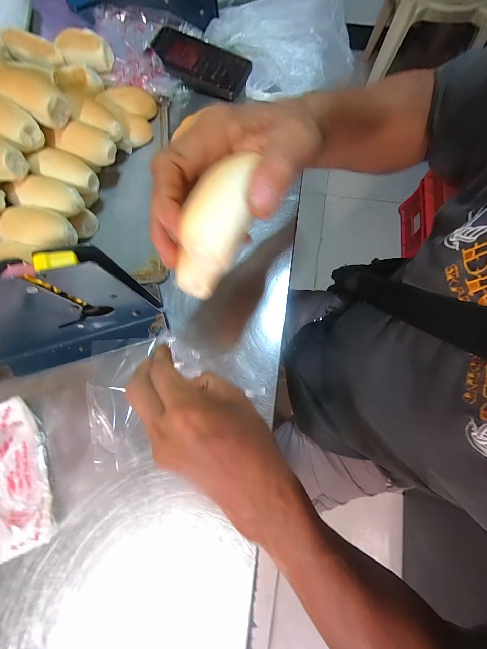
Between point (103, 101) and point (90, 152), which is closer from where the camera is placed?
point (90, 152)

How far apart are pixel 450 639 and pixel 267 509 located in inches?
5.92

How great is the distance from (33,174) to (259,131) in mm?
306

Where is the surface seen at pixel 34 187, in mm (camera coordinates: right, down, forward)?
(-247, -162, 297)

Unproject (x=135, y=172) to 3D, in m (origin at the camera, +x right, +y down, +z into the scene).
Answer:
(-0.162, -0.229, 0.377)

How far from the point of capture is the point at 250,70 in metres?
0.403

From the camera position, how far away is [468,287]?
0.187 m

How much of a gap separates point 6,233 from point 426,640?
0.512m

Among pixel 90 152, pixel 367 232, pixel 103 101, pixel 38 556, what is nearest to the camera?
pixel 38 556

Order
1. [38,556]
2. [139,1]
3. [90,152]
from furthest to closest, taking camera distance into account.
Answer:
[139,1] > [90,152] > [38,556]

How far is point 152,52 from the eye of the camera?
37.4cm

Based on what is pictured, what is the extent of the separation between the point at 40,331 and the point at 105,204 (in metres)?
0.199

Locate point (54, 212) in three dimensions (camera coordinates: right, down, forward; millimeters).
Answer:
(-223, -132, 296)

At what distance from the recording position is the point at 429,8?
806 millimetres

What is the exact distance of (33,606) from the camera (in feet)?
0.841

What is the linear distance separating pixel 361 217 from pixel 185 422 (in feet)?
4.304

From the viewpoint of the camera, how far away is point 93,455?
0.937 ft

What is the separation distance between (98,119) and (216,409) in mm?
397

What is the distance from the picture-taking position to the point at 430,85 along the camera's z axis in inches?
9.58

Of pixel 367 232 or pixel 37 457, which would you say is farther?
pixel 367 232

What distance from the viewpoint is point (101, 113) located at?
12.95 inches

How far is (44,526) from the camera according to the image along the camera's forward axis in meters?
0.254

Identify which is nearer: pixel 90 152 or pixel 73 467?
pixel 73 467
